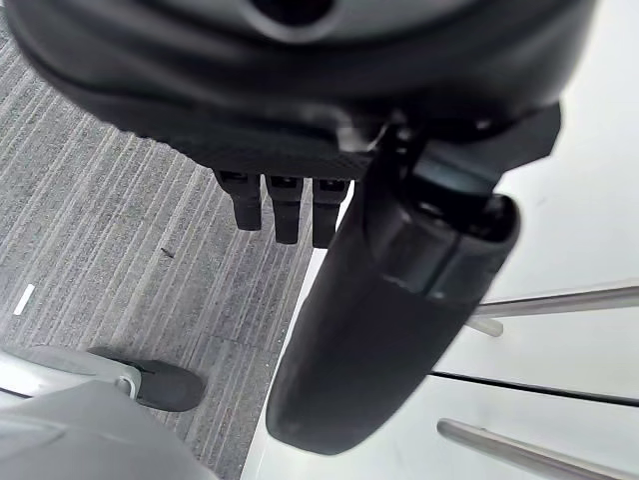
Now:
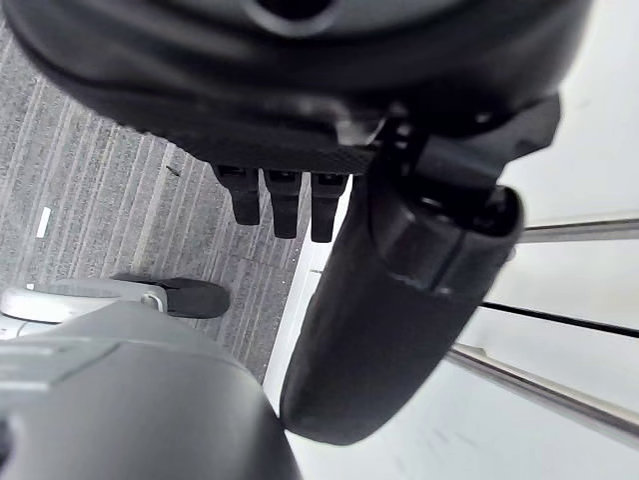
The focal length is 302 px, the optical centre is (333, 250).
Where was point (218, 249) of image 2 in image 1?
[201, 329]
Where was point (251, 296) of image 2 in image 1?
[231, 381]
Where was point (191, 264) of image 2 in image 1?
[171, 345]
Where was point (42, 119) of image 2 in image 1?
[46, 202]
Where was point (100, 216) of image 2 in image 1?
[84, 294]
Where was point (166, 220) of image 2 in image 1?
[152, 299]
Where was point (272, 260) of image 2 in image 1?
[256, 341]
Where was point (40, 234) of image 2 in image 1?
[17, 311]
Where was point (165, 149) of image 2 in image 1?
[162, 233]
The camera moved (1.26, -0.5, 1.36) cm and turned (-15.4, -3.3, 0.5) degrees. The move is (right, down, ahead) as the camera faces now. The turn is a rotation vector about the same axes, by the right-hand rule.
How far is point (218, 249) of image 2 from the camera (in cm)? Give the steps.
In image 1: (201, 329)
Lens distortion: small
With the camera's turn undone = (201, 329) rotated by (15.4, 3.3, -0.5) degrees = (225, 246)
Disparity in x = 225 - 218 = 7 px, too small to triangulate
Estimated depth ≈ 60.9 cm
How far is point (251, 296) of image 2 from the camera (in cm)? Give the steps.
In image 1: (231, 381)
Lens distortion: small
With the camera's turn undone = (231, 381) rotated by (15.4, 3.3, -0.5) degrees = (257, 292)
Disparity in x = 257 - 251 = 6 px, too small to triangulate
Estimated depth ≈ 64.0 cm
